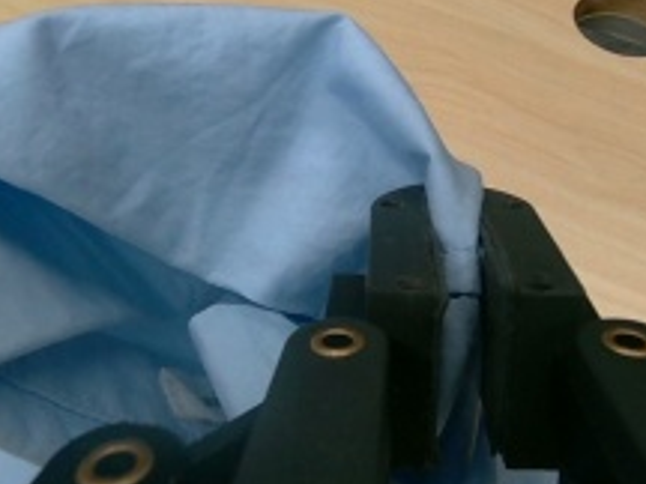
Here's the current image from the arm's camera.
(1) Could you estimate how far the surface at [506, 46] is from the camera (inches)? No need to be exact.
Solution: Approximately 11 inches
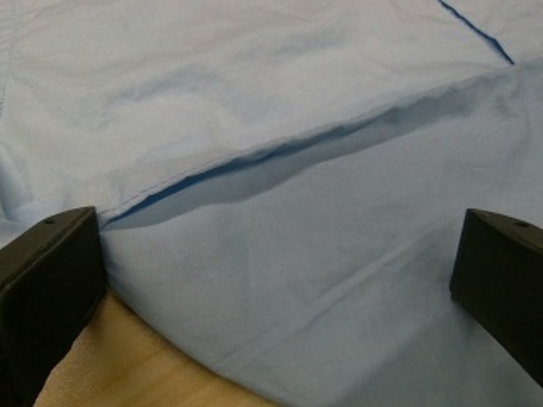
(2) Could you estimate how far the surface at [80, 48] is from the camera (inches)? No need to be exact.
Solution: Approximately 5 inches
